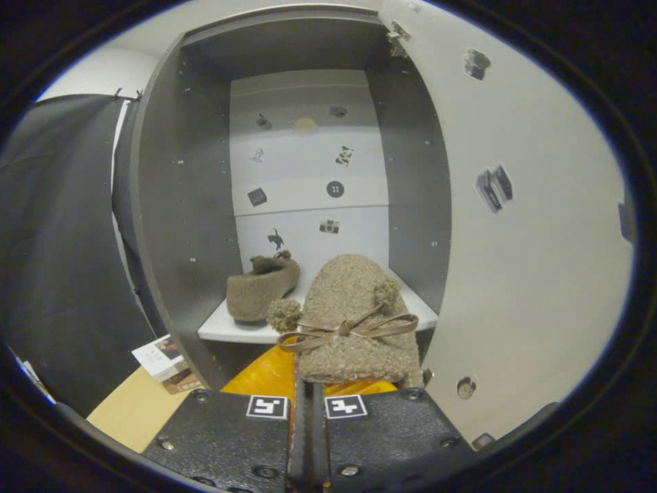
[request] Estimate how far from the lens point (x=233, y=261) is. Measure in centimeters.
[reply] 45.4 centimeters.
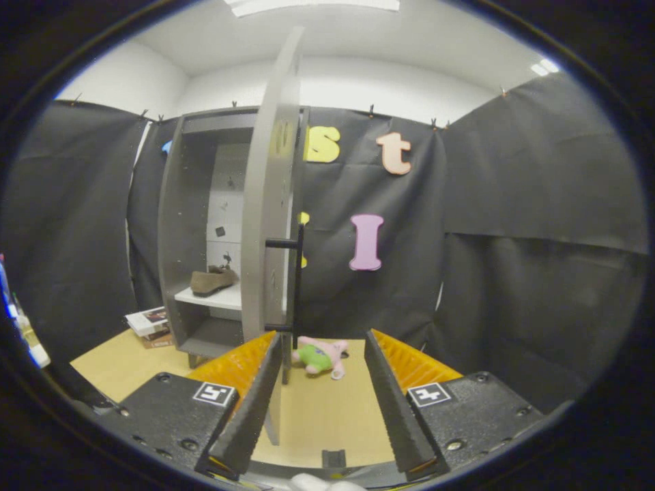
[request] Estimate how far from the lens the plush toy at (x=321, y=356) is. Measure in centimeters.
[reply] 71.9 centimeters.
